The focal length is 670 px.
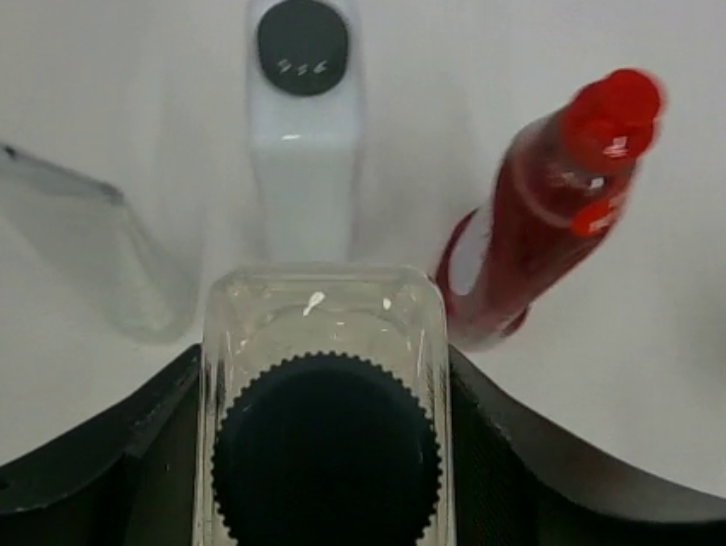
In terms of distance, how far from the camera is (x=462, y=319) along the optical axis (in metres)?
0.340

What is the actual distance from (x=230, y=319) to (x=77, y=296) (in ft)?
0.986

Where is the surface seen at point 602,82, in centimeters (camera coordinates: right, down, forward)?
(7.7, -6.1, 21.9)

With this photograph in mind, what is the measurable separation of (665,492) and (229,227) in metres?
0.357

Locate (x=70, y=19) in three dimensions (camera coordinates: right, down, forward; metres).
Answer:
(-0.204, -0.177, 0.449)

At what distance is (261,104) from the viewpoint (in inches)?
9.83

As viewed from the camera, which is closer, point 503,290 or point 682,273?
point 503,290

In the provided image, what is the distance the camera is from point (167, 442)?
10.3cm

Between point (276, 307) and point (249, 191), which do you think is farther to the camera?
point (249, 191)

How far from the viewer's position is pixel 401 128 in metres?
0.438

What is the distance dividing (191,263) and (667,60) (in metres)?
0.350

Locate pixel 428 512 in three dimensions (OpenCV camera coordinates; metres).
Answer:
(0.010, 0.037, 0.105)

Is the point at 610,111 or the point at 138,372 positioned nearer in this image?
the point at 610,111

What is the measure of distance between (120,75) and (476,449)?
0.407 meters

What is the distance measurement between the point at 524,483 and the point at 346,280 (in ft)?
0.178

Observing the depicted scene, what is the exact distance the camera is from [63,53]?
0.440 m

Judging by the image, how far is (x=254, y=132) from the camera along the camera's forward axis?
0.250m

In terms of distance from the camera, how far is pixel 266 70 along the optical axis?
24.6cm

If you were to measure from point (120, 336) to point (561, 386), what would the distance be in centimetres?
25.9

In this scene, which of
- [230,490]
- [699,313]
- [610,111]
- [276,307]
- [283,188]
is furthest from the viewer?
[699,313]

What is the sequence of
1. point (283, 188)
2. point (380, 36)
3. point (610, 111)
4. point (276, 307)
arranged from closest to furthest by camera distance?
point (276, 307) < point (610, 111) < point (283, 188) < point (380, 36)

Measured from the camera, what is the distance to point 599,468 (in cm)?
8.3

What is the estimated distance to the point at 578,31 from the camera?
0.472 metres
